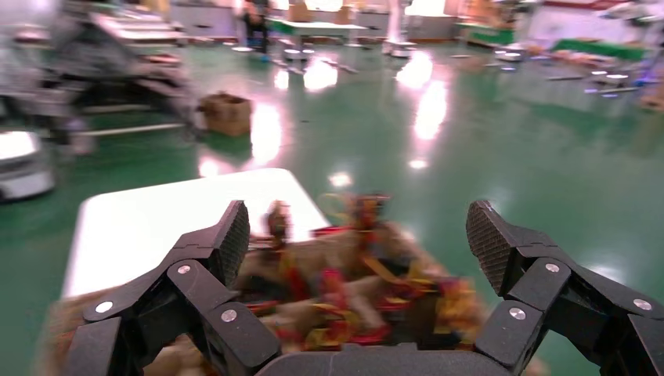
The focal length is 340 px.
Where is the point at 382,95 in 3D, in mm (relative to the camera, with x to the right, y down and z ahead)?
(568, -1129, 4029)

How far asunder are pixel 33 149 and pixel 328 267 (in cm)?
216.3

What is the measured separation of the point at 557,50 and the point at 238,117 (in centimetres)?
499.7

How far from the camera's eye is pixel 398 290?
0.389 metres

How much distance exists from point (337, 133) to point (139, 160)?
5.171ft

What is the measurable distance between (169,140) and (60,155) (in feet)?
2.331

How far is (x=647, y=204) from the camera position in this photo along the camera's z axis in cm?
248.0

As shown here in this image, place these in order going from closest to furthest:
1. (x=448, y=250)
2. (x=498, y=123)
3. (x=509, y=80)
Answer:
(x=448, y=250) → (x=498, y=123) → (x=509, y=80)

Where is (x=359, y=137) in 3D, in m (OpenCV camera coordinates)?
(0.217, -0.477, 3.012)

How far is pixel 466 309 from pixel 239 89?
3.853m

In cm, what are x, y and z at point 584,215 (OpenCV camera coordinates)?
(169.0, 16.3, 228.6)

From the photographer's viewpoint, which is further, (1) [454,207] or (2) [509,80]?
(2) [509,80]

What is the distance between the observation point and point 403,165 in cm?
265.8

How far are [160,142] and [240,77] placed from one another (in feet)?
6.222

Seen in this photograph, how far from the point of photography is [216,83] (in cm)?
394.2

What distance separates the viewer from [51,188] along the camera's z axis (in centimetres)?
203.1

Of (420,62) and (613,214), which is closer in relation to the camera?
(613,214)

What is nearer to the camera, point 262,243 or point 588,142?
point 262,243

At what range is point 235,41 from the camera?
5.822 m

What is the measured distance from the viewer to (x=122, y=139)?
2.638 meters

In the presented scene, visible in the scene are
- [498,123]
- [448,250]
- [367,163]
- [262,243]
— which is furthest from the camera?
[498,123]

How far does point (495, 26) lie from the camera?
562.2cm

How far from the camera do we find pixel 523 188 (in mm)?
2524
